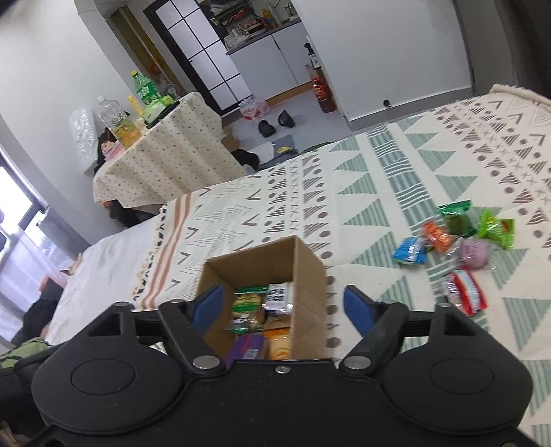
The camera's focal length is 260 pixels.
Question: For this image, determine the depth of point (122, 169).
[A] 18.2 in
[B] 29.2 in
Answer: B

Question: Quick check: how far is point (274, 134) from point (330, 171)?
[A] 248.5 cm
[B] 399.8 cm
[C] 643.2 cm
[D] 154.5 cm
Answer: D

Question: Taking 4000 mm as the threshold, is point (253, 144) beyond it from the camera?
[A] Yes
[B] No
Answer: B

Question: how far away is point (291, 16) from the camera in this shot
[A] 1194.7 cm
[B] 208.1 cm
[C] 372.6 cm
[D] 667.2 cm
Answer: B

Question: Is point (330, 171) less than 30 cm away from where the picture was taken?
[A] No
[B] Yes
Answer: A

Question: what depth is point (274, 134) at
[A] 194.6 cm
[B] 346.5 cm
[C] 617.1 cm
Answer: A

